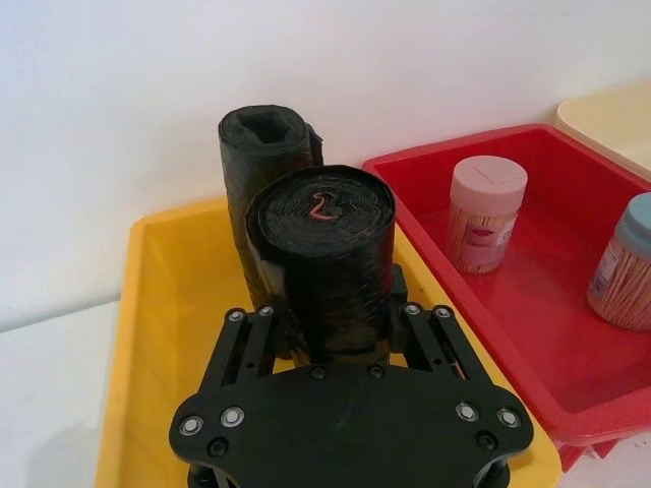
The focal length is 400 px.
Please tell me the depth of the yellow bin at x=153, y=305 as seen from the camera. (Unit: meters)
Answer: approx. 0.266 meters
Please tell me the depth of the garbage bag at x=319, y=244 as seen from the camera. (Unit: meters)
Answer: approx. 0.130 meters
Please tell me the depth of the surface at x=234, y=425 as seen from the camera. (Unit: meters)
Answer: approx. 0.105 meters
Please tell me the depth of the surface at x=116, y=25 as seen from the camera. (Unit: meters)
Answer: approx. 0.229 meters
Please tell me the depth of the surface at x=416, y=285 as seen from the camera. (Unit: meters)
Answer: approx. 0.235 meters
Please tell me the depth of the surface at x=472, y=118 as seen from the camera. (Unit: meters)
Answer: approx. 0.359 meters
